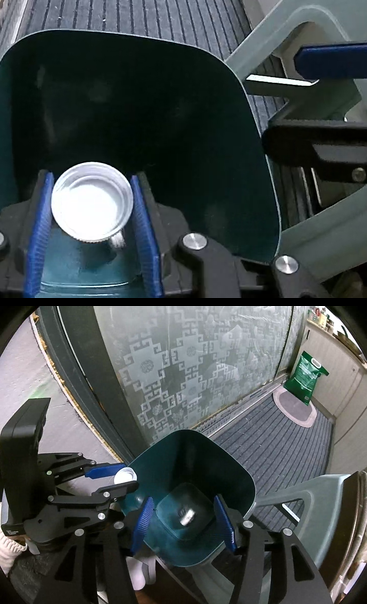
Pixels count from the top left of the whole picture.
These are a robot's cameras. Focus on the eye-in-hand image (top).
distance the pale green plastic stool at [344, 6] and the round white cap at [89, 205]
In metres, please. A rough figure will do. 0.26 metres
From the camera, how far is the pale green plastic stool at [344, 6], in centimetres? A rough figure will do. 24 centimetres
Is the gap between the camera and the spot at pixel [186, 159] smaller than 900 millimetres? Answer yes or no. yes
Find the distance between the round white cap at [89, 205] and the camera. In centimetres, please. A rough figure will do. 11 centimetres
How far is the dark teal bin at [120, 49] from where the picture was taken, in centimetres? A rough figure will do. 27 centimetres
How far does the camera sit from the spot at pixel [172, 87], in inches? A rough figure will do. 13 inches
